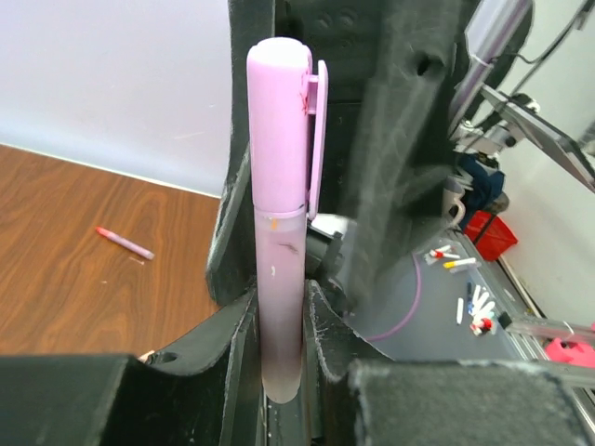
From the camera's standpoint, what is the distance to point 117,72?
2.186 feet

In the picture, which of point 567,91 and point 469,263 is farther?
point 567,91

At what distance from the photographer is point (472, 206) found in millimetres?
1377

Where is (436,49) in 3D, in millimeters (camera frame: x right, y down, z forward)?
(42, -56, 114)

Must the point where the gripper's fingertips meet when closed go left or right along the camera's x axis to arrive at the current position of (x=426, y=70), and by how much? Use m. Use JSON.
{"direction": "right", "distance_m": 0.047}

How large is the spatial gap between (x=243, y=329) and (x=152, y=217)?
625 mm

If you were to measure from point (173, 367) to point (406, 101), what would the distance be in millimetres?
97

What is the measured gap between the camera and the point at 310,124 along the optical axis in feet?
0.30

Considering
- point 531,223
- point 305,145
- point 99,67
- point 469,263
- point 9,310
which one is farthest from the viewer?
point 531,223

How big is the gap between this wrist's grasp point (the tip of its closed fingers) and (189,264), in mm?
489

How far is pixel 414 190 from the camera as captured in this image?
0.13 meters

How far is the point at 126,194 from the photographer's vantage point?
2.234 ft

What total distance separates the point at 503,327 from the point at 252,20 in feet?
2.63

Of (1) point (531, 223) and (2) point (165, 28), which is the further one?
(1) point (531, 223)

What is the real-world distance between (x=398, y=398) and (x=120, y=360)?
2.6 cm

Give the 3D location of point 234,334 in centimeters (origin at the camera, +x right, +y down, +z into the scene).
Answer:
(-1.7, 2.6, 8.8)

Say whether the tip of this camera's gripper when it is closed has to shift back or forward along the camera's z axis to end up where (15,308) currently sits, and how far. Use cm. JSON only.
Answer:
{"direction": "forward", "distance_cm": 29.5}

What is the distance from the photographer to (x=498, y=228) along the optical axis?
2.67 m

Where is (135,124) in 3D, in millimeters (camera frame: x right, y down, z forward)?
(-342, -205, 731)

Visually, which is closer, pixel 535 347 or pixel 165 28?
pixel 165 28

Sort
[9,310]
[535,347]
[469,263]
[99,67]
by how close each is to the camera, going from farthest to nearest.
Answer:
[469,263] → [535,347] → [99,67] → [9,310]

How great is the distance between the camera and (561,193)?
2351 millimetres

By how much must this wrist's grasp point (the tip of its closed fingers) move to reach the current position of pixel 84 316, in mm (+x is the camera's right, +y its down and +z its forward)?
(-276, 93, 317)

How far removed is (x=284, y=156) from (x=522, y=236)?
2.93 meters

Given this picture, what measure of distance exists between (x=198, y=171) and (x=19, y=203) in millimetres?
332

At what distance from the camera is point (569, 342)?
2.587 ft

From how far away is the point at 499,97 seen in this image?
0.81 meters
